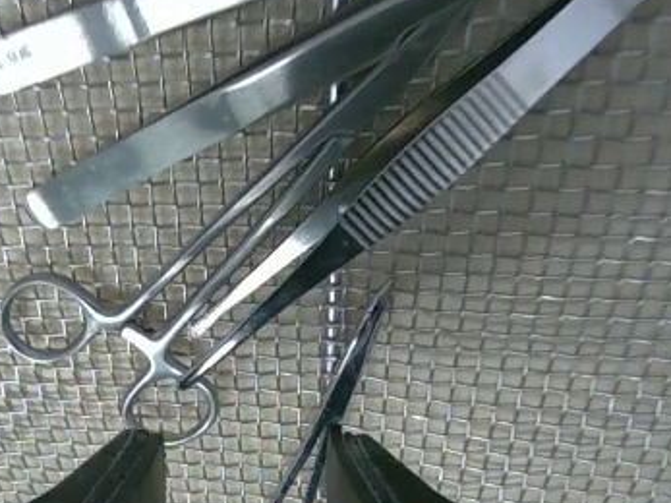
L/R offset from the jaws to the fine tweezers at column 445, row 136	0.040 m to the right
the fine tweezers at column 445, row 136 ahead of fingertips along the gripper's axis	0.037 m
